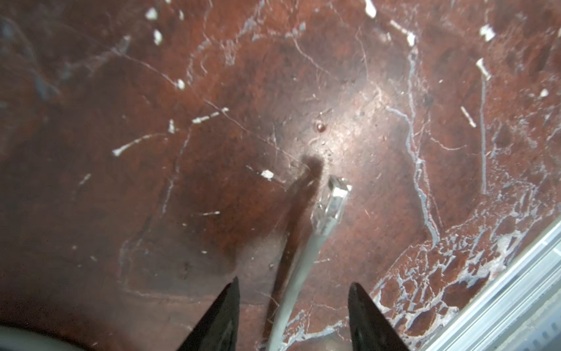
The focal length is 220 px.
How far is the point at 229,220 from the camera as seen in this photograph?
101 millimetres

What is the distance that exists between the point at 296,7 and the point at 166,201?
8.5cm

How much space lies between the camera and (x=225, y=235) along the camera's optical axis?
4.04 inches

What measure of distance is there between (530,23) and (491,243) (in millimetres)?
121

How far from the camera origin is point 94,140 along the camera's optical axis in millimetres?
81

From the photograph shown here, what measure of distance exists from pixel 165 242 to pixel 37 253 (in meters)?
0.044

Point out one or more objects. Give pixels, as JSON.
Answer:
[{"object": "thin grey cable", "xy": [287, 301]}, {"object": "clear plastic plug", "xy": [333, 198]}]

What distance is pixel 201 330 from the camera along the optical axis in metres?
0.071

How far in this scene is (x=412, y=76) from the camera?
0.095 meters

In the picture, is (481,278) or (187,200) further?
(481,278)

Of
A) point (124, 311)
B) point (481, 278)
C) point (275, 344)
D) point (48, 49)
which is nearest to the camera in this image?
point (48, 49)

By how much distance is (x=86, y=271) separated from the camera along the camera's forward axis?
96 mm

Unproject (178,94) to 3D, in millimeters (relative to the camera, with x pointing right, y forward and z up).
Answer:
(-36, 81, 27)

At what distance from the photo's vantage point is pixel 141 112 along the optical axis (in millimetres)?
81

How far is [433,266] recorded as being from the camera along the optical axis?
0.453 feet

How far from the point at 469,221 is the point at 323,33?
0.136 metres

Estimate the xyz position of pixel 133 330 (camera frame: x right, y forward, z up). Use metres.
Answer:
(-0.068, 0.110, -0.067)

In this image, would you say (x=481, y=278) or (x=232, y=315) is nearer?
(x=232, y=315)
